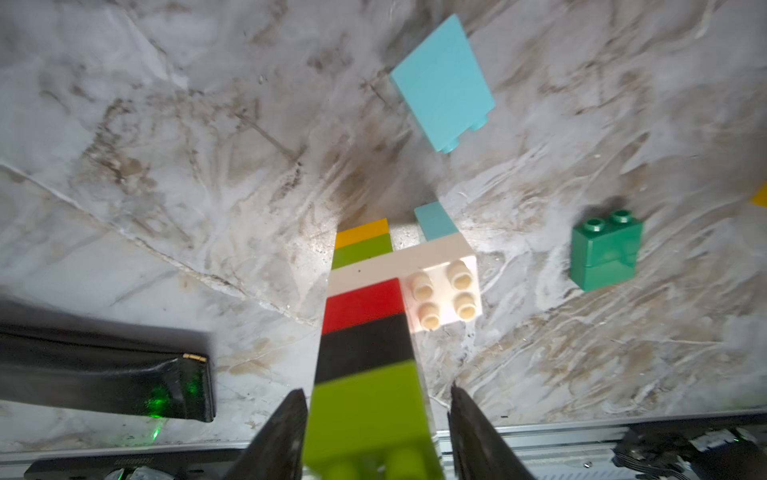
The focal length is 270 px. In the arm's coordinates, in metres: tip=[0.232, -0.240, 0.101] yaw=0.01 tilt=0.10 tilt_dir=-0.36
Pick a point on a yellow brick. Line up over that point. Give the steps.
Yellow brick: at (374, 229)
Where the gripper would land: (366, 256)
Gap right in the picture ≈ 0.005 m
Gap up in the picture ≈ 0.024 m
Picture right, in the arm's axes = (cos(yaw), sin(yaw)) = (cos(0.01), sin(0.01)) = (1.000, 0.010)
Picture up, in the arm's axes = (-sin(yaw), cos(yaw)) = (-0.010, 1.000)
Move = gap right × picture right + gap up × picture up = 0.005 × (1.000, 0.010) + 0.024 × (-0.010, 1.000) = (0.005, 0.024) m
New position = tip + move = (0.232, -0.240) + (0.005, 0.024) = (0.237, -0.216) m
Distance to move = √(0.005² + 0.024²) = 0.025 m
Lined up before the move (within 0.02 m)? 0.025 ≥ 0.02, so no
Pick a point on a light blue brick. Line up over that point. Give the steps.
Light blue brick: at (438, 79)
Where the gripper would land: (366, 256)
Gap right in the picture ≈ 0.035 m
Gap up in the picture ≈ 0.095 m
Picture right, in the arm's axes = (cos(yaw), sin(yaw)) = (cos(0.01), sin(0.01)) = (1.000, 0.010)
Picture up, in the arm's axes = (-sin(yaw), cos(yaw)) = (-0.010, 1.000)
Move = gap right × picture right + gap up × picture up = 0.035 × (1.000, 0.010) + 0.095 × (-0.010, 1.000) = (0.034, 0.095) m
New position = tip + move = (0.232, -0.240) + (0.034, 0.095) = (0.266, -0.145) m
Distance to move = √(0.034² + 0.095²) = 0.101 m
Lined up before the move (within 0.02 m)? 0.101 ≥ 0.02, so no
